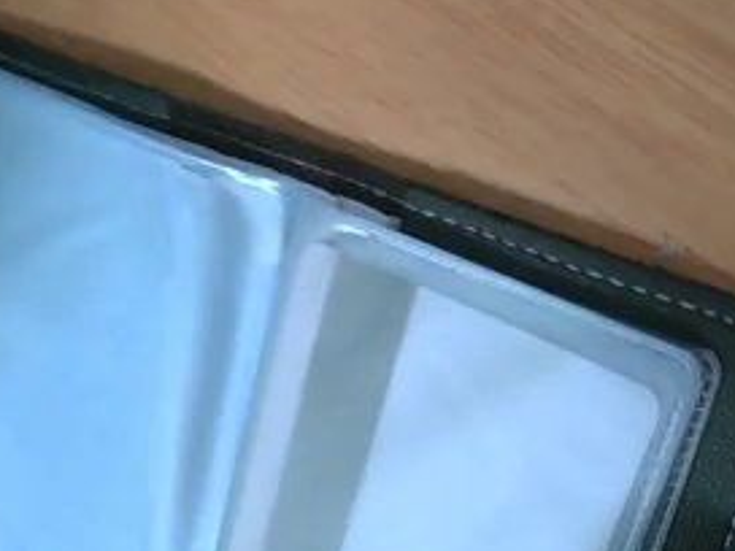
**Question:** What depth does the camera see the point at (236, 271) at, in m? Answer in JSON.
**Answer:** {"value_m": 0.157}

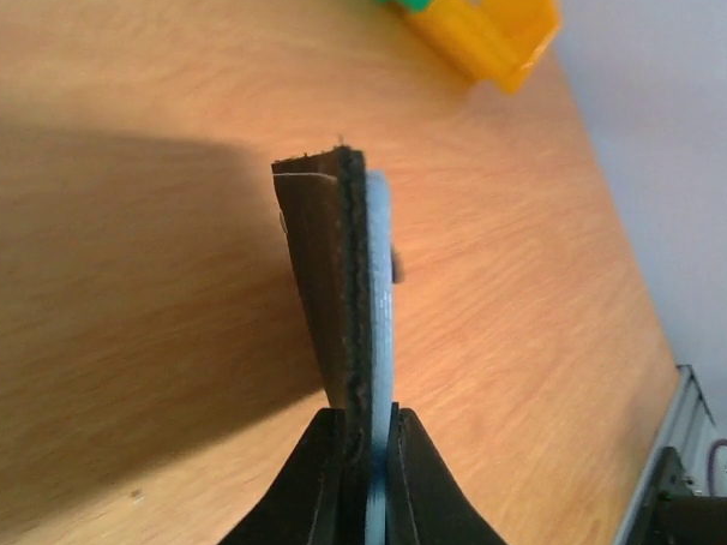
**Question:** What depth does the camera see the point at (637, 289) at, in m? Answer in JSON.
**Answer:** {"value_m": 0.584}

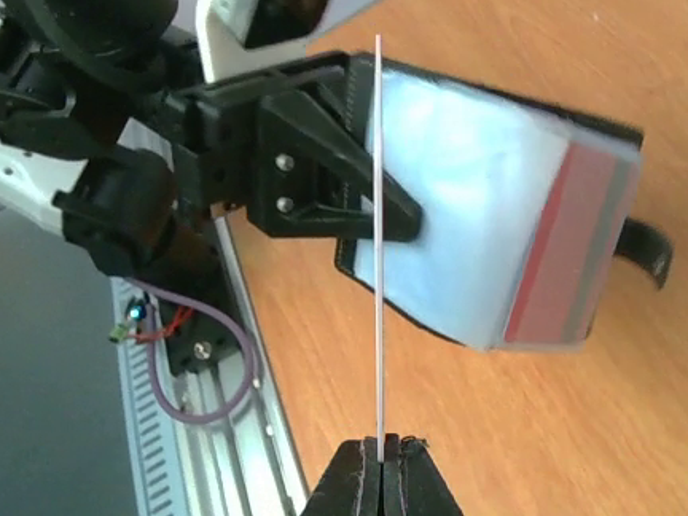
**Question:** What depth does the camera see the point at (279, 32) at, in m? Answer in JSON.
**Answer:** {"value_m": 0.253}

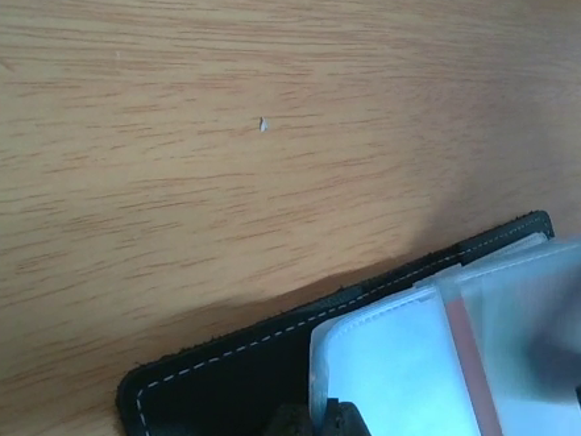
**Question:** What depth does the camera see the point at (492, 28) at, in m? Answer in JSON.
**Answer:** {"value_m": 0.190}

